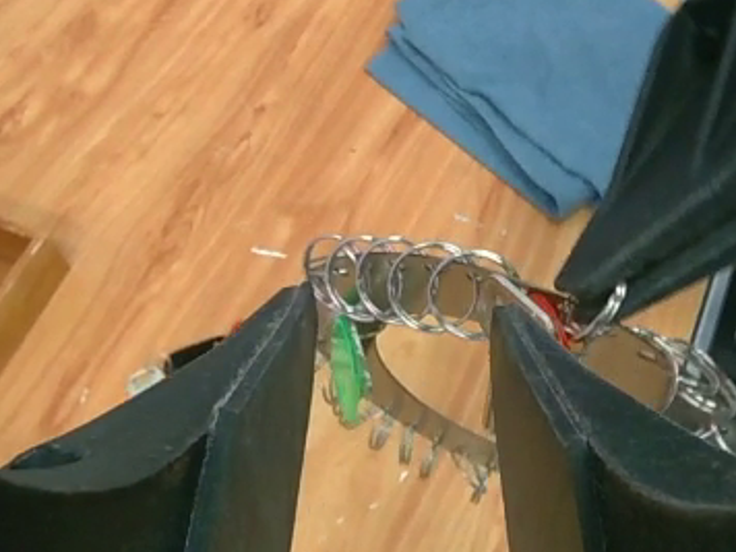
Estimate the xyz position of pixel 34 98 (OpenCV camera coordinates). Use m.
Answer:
(-0.279, -0.149, 0.675)

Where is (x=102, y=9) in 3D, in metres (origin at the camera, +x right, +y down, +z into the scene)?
(-0.240, -0.241, 0.722)

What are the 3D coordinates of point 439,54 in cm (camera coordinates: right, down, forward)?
(5.8, -18.0, 64.3)

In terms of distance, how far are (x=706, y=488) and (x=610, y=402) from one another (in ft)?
0.177

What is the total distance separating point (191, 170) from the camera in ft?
2.066

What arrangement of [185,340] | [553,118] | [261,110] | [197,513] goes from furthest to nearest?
[261,110], [553,118], [185,340], [197,513]

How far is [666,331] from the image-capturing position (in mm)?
544

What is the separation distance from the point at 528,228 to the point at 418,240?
0.081m

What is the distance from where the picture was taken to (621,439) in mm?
82

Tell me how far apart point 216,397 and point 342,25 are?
2.115 feet

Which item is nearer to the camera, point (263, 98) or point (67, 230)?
point (67, 230)

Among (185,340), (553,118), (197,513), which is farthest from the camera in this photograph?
(553,118)

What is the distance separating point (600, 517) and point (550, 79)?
0.604 meters

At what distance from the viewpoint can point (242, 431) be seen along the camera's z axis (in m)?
0.088

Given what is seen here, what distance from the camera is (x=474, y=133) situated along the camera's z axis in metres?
0.625

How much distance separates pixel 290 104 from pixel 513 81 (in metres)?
0.182

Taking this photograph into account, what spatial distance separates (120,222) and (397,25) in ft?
0.903

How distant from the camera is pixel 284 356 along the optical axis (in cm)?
11.2

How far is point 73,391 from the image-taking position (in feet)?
1.805

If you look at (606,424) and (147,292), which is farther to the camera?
(147,292)

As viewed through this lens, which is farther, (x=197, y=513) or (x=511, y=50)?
(x=511, y=50)

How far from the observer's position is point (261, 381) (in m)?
0.100

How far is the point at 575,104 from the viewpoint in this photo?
615mm
